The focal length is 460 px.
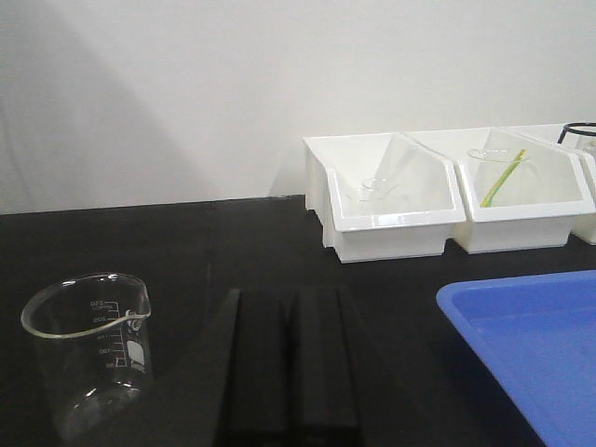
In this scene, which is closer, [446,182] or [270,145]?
[446,182]

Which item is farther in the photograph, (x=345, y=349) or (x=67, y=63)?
(x=67, y=63)

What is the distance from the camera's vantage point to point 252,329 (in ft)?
0.31

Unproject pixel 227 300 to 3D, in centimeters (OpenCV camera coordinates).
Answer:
(-1.4, 2.2, 10.7)

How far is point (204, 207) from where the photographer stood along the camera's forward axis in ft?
2.46

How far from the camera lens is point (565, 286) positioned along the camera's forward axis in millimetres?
446

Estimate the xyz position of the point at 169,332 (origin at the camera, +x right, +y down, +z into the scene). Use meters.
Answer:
(-0.111, 0.122, 0.442)

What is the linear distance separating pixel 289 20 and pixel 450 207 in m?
0.38

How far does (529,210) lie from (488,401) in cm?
27.1

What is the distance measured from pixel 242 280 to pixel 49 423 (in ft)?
0.77

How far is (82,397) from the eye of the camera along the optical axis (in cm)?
30.6

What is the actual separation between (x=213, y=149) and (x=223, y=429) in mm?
710

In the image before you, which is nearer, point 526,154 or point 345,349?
point 345,349

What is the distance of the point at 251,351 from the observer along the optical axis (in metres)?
0.09

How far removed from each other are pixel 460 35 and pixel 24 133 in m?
0.70

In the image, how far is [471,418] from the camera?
335mm

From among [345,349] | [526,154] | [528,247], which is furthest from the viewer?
[526,154]

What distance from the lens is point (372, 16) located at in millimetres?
715

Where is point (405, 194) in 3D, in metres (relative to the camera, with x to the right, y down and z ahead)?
(0.166, -0.016, 0.642)

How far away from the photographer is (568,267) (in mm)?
535

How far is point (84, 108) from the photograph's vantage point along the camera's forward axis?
70.9 cm

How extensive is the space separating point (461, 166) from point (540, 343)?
0.22m

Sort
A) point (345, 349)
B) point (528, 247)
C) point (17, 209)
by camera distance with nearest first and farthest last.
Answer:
point (345, 349)
point (528, 247)
point (17, 209)
